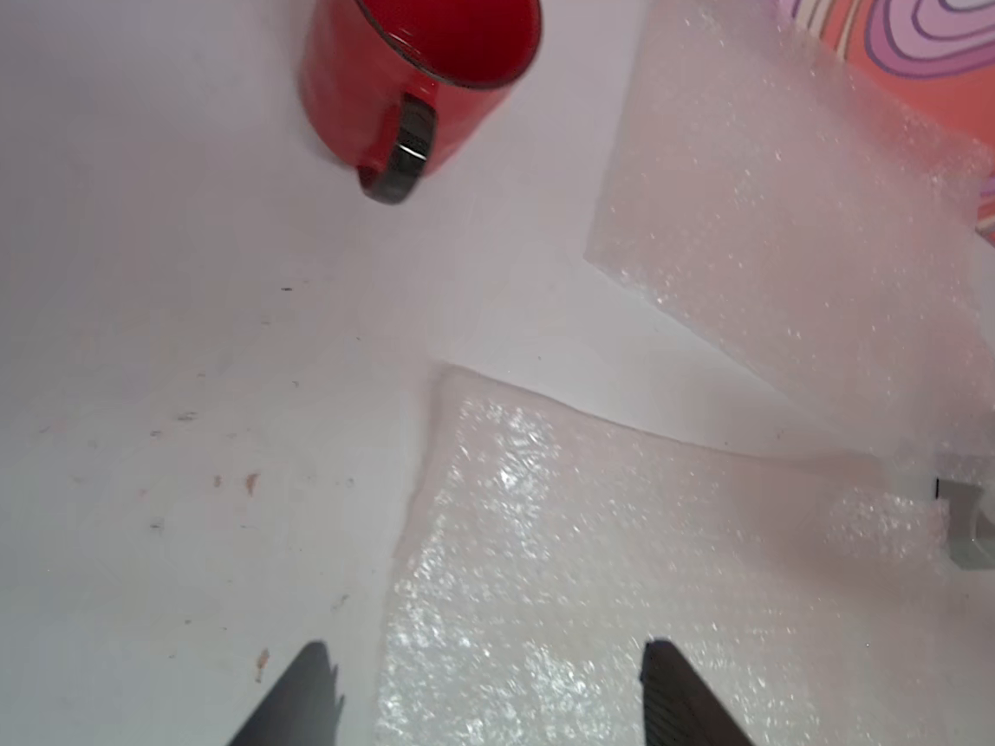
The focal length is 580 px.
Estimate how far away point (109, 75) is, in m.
0.238
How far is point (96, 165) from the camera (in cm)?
22.9
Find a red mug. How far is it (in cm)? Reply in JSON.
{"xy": [457, 19], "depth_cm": 28.0}
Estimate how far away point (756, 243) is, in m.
0.418
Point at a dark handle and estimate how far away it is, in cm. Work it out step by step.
Pixel: (387, 185)
Opposite edges: (373, 198), (430, 106)
Span in the image = sqrt((430 - 373)**2 + (198 - 106)**2) = 108 px
True span ~ 3.9 cm
Distance from the camera = focal length * true span / span in the image = 580 * 3.9 / 108 = 20.9 cm
